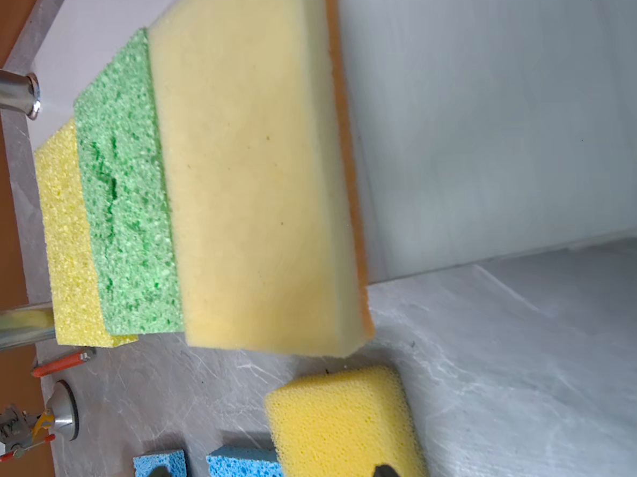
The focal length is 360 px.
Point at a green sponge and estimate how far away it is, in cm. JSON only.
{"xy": [117, 119], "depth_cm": 16.0}
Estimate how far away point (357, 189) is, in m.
0.110
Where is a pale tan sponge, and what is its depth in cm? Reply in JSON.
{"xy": [249, 99], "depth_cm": 10.6}
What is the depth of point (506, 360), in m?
0.145
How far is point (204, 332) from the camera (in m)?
0.134
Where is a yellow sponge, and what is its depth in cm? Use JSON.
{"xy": [66, 231], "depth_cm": 21.6}
